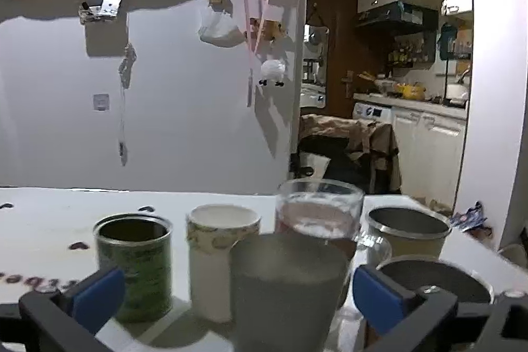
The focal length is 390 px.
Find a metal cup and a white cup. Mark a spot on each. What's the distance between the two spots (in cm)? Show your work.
Metal cup: pixel (286, 278), depth ≈ 21.0 cm
White cup: pixel (214, 226), depth ≈ 30.3 cm
Offset in the image plane ≈ 4.9 cm
Depth offset = 30.3 − 21.0 = 9.3 cm
Distance = √(offset in the image plane² + depth offset²) = √(4.9² + 9.3²) = 10.5 cm
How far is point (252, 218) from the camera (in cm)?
32.4
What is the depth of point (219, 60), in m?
1.227
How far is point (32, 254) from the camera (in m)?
0.426
